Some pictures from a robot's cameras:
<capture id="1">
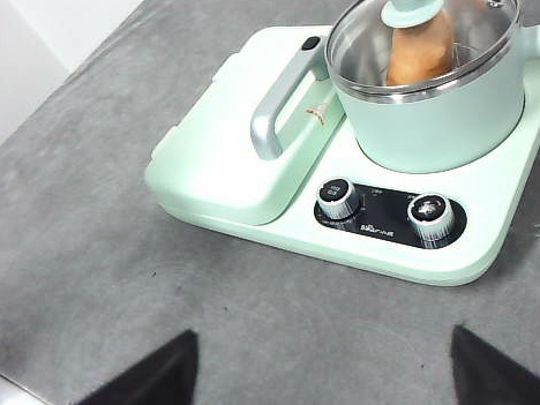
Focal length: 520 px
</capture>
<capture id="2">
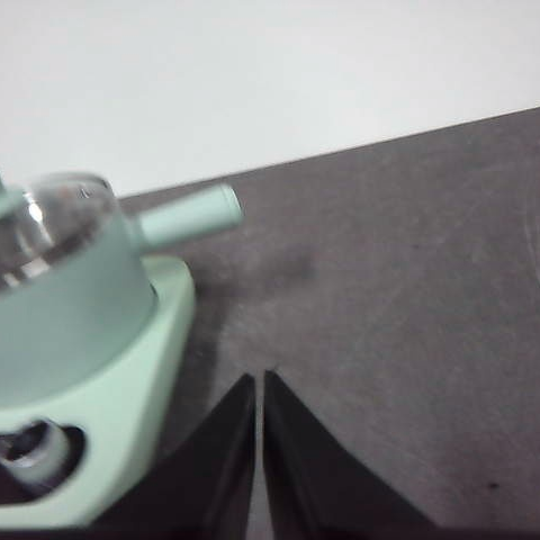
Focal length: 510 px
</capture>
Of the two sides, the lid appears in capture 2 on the left.
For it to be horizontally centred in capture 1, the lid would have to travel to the left.
